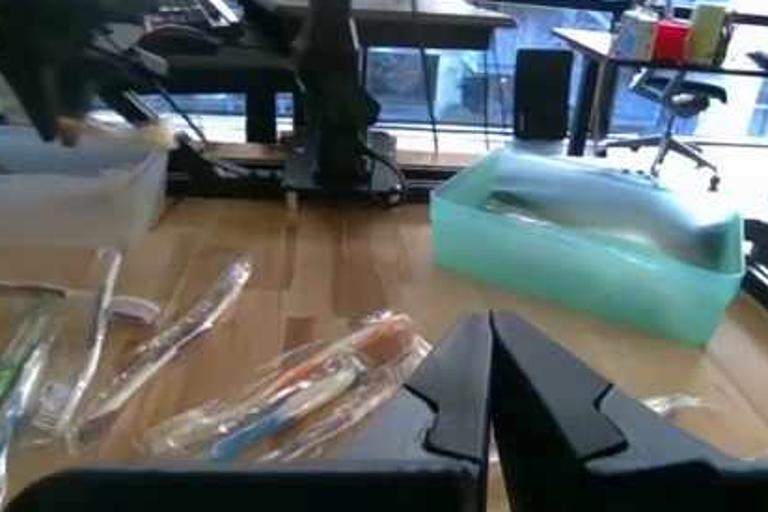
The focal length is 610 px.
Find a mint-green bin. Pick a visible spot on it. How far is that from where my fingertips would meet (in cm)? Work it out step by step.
Where the fingertips would meet: pixel (498, 328), depth ≈ 10.9 cm
Mint-green bin: pixel (657, 239), depth ≈ 62.2 cm
Ahead = object depth − fingertip depth = 62.2 − 10.9 = 51.3 cm
Right of the fingertips ≈ 21.3 cm
Down from the fingertips ≈ -0.4 cm
Distance = √(ahead² + right² + down²) = √(51.3² + 21.3² + (-0.4)²) = 55.5 cm
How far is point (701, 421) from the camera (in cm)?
38.6
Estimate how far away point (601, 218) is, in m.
0.644
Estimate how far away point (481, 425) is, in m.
0.065
